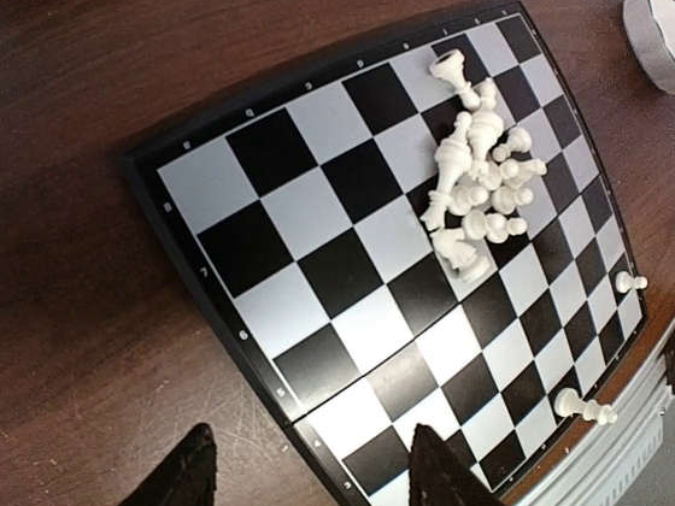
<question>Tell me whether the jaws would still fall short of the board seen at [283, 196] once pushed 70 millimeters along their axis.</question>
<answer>yes</answer>
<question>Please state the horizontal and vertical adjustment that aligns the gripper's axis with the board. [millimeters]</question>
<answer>left: 14 millimeters, up: 29 millimeters</answer>
